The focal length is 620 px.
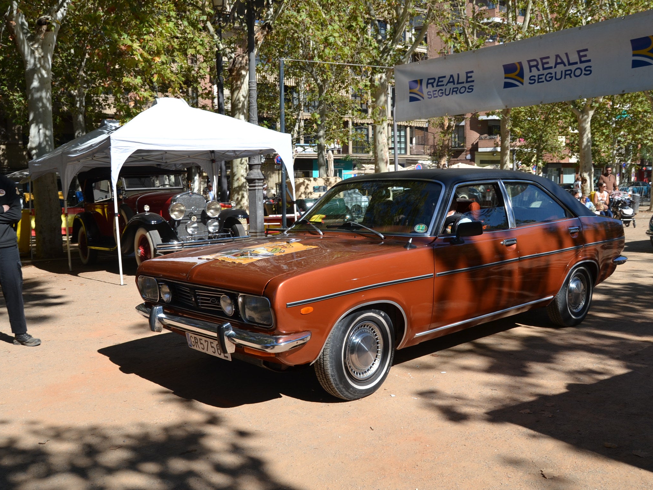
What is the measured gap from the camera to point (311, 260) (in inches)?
172

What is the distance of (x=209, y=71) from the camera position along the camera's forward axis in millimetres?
25417

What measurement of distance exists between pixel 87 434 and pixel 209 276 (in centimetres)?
129

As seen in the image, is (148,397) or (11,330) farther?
(11,330)

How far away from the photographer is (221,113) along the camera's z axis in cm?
1906

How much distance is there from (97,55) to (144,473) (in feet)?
53.9

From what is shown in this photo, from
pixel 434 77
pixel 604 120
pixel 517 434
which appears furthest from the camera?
pixel 604 120

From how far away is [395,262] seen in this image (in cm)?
452

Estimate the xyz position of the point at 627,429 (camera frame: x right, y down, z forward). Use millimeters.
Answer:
(1892, 1156, 3938)

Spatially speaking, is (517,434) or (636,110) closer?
(517,434)

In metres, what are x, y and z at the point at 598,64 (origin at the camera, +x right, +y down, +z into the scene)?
(4.53, -3.01, 10.43)

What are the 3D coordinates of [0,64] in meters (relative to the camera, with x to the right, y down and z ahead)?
(-14.04, -7.77, 26.44)

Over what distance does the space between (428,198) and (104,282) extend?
6.99 meters

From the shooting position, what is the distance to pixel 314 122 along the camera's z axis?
128ft

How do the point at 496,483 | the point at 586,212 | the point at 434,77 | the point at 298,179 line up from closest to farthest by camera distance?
the point at 496,483
the point at 586,212
the point at 434,77
the point at 298,179

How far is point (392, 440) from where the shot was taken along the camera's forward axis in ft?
12.6

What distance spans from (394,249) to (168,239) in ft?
21.5

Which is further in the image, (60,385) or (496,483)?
(60,385)

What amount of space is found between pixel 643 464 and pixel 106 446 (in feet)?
10.2

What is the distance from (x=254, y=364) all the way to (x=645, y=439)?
2.55m

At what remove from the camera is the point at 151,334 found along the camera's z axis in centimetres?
664

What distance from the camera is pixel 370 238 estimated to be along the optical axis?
16.6 ft

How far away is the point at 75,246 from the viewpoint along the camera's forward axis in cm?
1630
